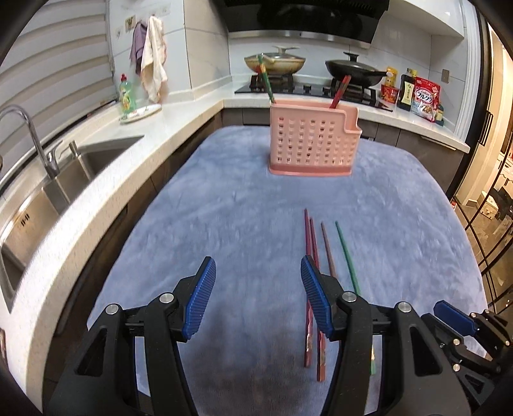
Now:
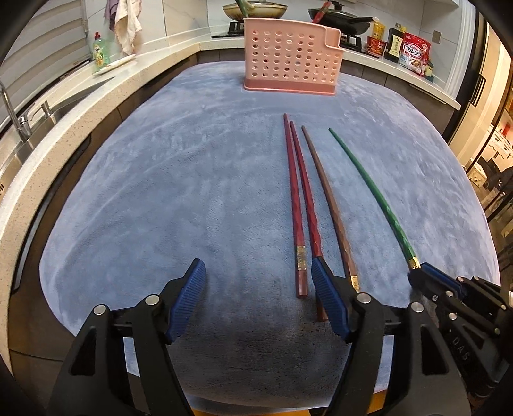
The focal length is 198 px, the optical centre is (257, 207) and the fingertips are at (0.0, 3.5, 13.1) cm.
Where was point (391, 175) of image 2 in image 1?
[390, 265]
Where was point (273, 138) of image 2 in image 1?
[295, 238]
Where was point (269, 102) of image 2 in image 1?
[292, 193]
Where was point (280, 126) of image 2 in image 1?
[301, 224]
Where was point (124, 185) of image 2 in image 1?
[171, 273]
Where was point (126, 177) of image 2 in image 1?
[171, 265]
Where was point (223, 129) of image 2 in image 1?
[253, 226]
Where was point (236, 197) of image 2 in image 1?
[266, 296]
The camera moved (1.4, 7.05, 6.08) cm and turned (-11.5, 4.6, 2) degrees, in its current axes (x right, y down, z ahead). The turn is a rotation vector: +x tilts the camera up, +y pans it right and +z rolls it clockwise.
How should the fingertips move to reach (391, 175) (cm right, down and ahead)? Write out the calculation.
Same point in image 1: (390, 265)
Lens distortion: too large to triangulate
Depth by eye ≈ 20.7 cm
Right of the camera ≈ 17.0 cm
Down from the camera ≈ -4.0 cm
From the fingertips = (right, down, depth) - fingertips = (17.0, -4.0, 20.7) - (0.0, 3.5, 13.1) = (17.0, -7.5, 7.6) cm
Between the fingers? no
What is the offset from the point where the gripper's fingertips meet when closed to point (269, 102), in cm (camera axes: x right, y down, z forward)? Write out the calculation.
Same point in image 1: (292, 193)
Lens distortion: too large to triangulate
Depth by eye ≈ 29.0 cm
Right of the camera ≈ 2.1 cm
Down from the camera ≈ -17.1 cm
From the fingertips = (right, down, depth) - fingertips = (2.1, -17.1, 29.0) - (0.0, 3.5, 13.1) = (2.1, -20.6, 15.9) cm
Between the fingers? no
